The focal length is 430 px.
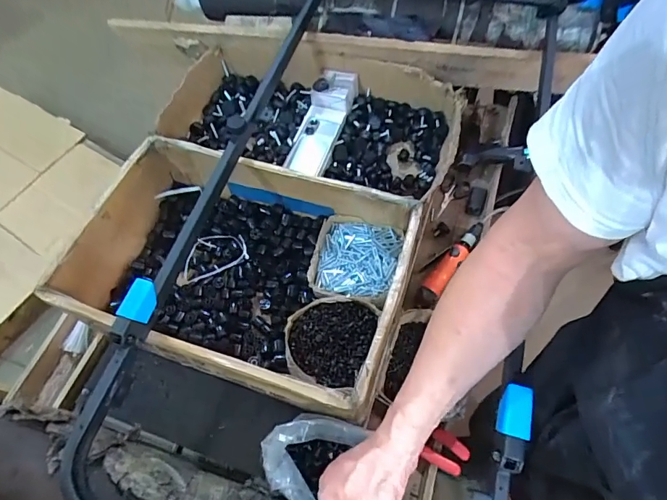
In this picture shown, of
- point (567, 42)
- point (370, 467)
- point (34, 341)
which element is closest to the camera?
point (370, 467)

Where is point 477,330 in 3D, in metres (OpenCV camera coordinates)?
(0.142, 0.079, 0.424)

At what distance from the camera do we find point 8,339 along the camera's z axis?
151.0 cm

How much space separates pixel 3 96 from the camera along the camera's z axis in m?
2.006

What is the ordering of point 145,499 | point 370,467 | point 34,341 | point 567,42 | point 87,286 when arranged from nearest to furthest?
point 370,467, point 145,499, point 87,286, point 567,42, point 34,341

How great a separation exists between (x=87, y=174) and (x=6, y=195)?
362mm

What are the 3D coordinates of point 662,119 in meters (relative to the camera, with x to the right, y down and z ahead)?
(0.186, -0.074, 0.244)

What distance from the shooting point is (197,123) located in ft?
3.239

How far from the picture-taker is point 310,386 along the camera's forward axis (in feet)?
1.822

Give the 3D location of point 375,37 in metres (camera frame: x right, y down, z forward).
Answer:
(0.087, -0.441, 0.892)

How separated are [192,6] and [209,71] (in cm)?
34.4

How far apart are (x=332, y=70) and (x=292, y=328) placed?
56.3 centimetres

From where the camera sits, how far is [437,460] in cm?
65.4

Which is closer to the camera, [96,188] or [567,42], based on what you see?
[567,42]

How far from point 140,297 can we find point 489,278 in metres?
0.433

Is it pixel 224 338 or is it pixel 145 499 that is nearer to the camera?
pixel 145 499

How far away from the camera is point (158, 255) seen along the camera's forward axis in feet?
2.741

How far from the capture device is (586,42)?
0.830 meters

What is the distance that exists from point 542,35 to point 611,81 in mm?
699

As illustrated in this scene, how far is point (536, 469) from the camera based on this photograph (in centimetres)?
55.7

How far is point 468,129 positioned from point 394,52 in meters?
0.297

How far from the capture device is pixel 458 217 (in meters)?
0.920

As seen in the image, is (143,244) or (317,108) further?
(317,108)
